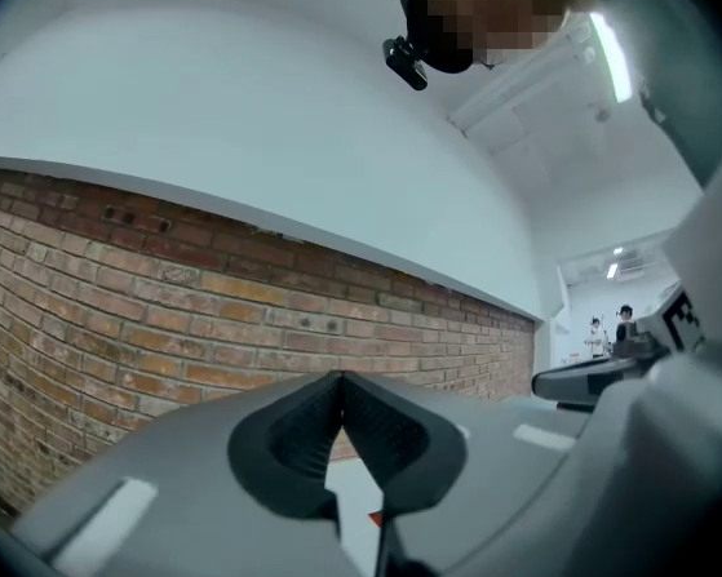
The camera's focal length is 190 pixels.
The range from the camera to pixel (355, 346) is 59.9 centimeters.
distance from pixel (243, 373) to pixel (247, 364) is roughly 2.5 centimeters
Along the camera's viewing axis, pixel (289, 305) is 50.7 centimeters out.
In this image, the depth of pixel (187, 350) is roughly 34.9 centimeters.
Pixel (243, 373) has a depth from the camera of 41.4 centimeters.
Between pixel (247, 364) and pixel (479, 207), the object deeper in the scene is pixel (479, 207).
